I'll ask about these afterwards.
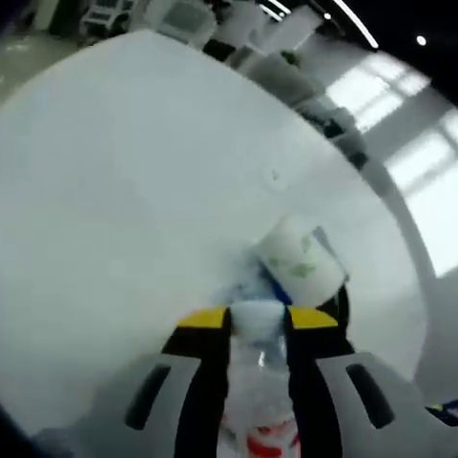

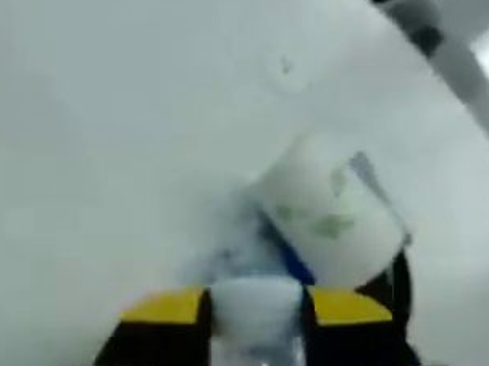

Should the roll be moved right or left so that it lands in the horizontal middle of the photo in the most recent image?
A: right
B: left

B

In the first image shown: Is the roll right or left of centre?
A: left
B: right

B

